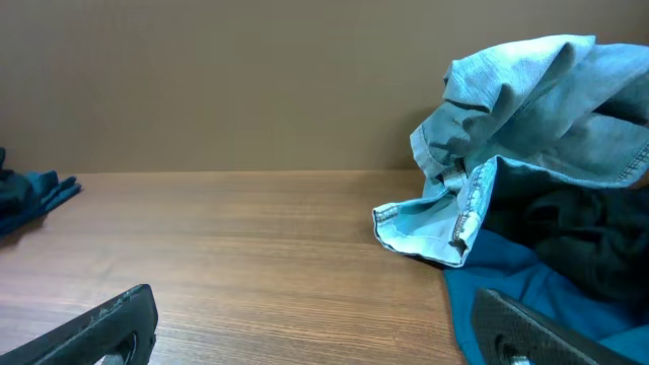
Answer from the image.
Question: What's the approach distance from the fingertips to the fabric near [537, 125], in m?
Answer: 0.302 metres

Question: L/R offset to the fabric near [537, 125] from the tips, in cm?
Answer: right by 24.9 centimetres

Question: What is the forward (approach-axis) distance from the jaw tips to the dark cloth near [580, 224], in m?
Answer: 0.194 metres

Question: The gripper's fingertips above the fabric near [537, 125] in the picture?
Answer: no

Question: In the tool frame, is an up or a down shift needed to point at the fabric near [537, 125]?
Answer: down

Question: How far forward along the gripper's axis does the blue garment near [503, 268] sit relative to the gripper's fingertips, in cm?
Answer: 18.9 centimetres

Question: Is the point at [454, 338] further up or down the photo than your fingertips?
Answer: down

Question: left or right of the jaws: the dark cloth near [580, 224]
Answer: right

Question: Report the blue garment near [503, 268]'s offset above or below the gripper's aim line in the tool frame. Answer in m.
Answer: down by 0.142 metres

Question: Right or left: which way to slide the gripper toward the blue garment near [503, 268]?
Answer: right

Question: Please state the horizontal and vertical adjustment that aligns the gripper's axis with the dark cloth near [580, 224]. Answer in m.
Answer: right by 0.244 metres, down by 0.094 metres

